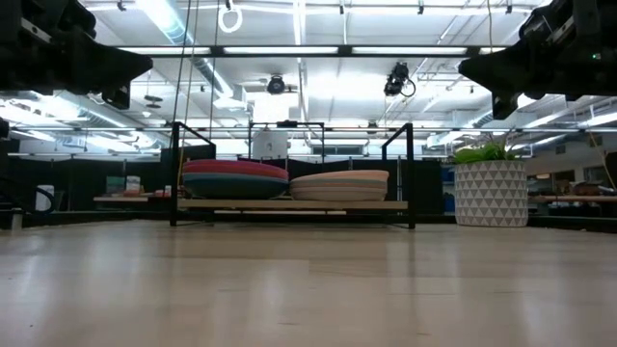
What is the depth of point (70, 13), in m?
0.378
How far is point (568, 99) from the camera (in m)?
0.396
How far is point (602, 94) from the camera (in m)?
0.378
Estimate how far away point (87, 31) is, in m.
0.409
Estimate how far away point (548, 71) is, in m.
0.354
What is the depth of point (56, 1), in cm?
36.5
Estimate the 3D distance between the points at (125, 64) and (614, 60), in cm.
55.8
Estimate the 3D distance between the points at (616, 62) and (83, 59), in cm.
60.1
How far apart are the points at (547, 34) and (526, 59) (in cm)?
6.2
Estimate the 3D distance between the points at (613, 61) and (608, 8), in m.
0.074
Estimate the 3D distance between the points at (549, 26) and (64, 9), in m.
0.576
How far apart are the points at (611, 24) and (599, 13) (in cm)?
2.4
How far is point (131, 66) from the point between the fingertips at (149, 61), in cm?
2.3
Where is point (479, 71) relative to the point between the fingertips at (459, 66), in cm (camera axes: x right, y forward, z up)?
1.8, -1.5, -1.1
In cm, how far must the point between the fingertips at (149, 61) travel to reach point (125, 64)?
2.7
